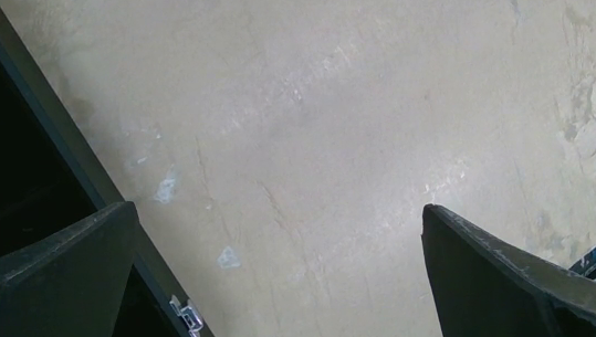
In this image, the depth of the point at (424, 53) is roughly 16 inches.
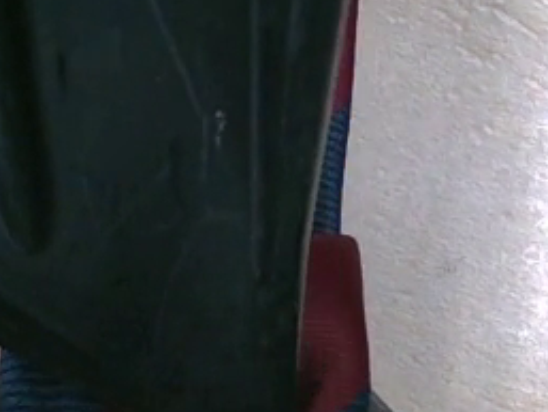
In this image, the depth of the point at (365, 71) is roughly 6 inches.
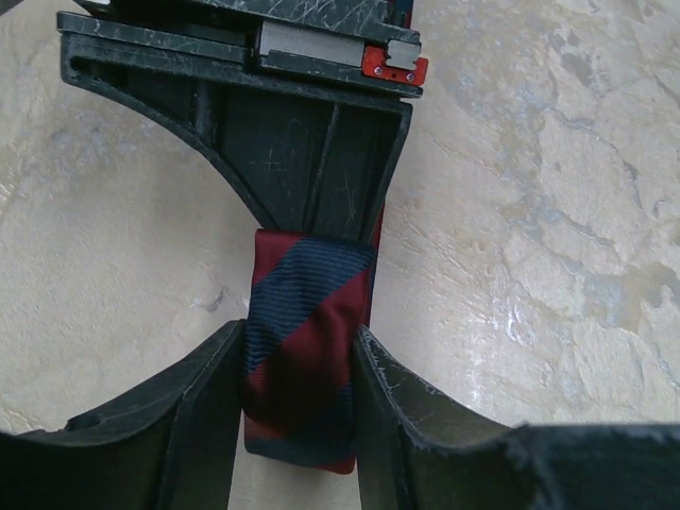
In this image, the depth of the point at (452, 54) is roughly 10 inches.
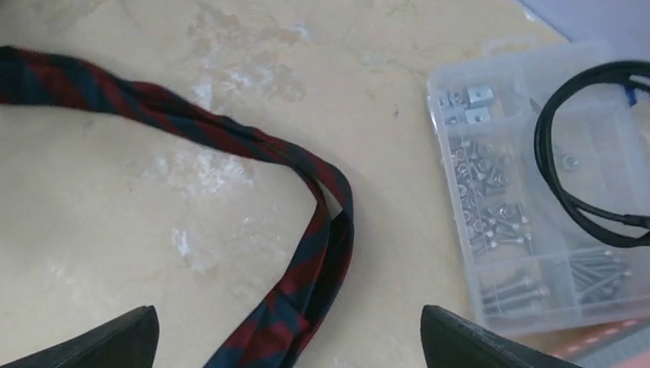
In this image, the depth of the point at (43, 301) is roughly 14 inches.
